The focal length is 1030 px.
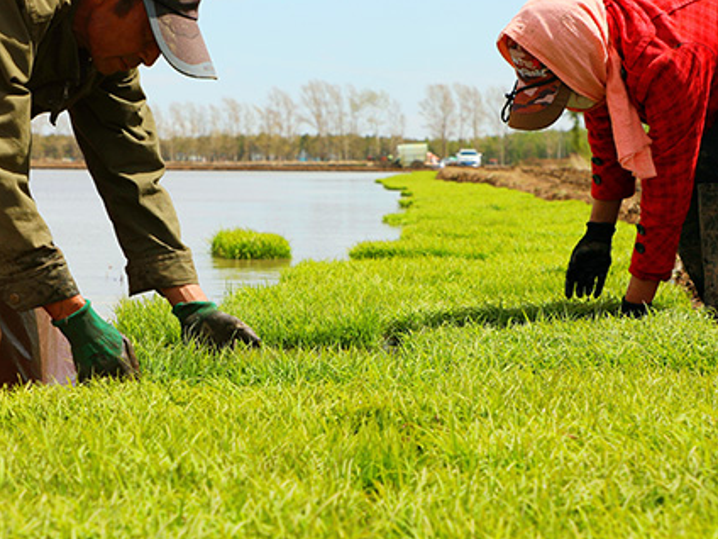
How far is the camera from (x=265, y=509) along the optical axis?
6.55ft

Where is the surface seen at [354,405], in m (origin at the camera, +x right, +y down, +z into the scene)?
(-0.01, 0.38, 2.87)

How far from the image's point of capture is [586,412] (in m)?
2.79

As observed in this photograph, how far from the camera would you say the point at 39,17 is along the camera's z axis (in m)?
3.02

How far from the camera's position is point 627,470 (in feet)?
7.39

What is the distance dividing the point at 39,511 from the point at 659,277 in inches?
128

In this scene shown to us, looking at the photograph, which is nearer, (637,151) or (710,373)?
(710,373)

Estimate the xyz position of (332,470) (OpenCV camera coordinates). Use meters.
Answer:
(-0.06, 0.46, 2.33)

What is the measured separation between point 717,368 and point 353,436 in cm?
156

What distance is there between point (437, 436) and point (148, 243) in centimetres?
183

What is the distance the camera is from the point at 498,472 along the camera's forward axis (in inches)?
89.8

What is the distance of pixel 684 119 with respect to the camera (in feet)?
13.6

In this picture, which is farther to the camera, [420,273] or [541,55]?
[420,273]

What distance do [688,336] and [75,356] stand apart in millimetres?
2266

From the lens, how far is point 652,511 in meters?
2.04

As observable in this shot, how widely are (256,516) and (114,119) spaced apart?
2.39 meters

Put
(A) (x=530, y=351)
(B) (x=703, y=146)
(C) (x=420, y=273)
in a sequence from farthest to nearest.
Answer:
(C) (x=420, y=273) → (B) (x=703, y=146) → (A) (x=530, y=351)

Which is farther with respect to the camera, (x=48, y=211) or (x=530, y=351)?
(x=48, y=211)

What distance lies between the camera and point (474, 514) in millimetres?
2007

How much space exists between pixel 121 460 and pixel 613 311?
10.3 ft

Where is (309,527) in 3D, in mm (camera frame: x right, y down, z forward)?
(-94, 487, 1912)

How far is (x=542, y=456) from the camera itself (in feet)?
7.78

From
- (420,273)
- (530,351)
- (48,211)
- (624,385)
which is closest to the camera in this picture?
(624,385)
